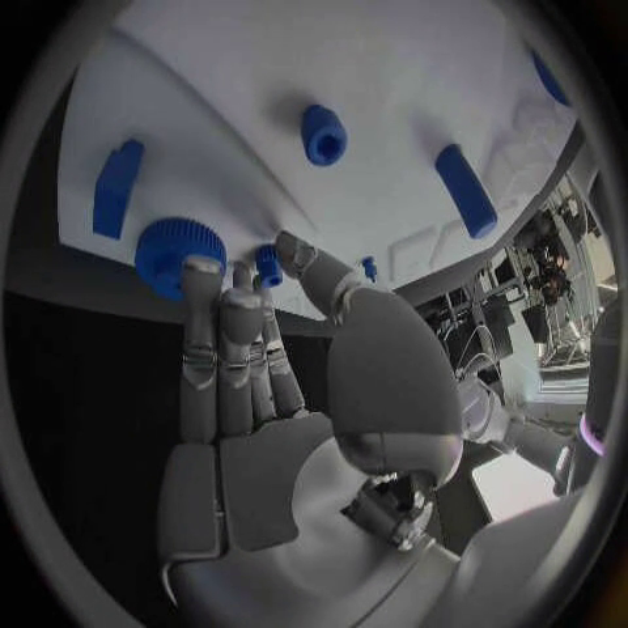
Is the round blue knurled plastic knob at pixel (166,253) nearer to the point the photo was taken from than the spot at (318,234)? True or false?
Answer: True
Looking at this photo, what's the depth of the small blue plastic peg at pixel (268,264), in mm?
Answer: 115 mm
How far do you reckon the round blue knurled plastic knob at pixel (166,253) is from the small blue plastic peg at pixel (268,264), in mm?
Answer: 64 mm
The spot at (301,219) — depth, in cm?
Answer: 11 cm
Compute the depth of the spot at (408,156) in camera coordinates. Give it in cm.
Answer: 6 cm
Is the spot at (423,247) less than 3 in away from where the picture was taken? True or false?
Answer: False
